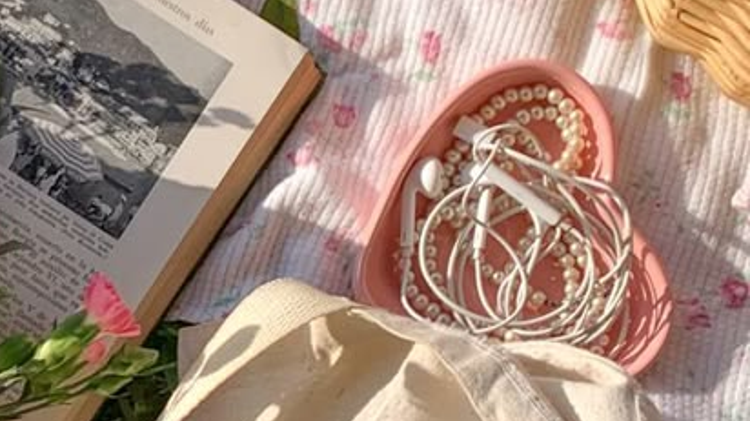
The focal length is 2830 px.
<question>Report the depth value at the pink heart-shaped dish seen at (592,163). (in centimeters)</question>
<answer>109.5</answer>
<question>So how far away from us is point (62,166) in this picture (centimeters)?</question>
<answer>110.9</answer>
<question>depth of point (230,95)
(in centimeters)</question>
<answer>110.6</answer>
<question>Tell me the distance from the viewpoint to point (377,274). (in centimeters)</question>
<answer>109.8</answer>
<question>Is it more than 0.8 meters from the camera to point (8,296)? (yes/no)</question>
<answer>yes</answer>
